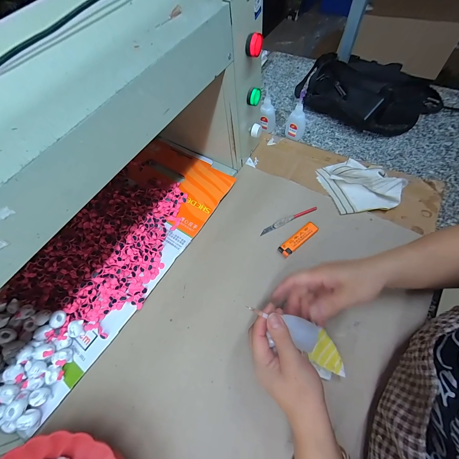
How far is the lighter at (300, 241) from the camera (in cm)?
40.4
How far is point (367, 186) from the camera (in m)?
0.414
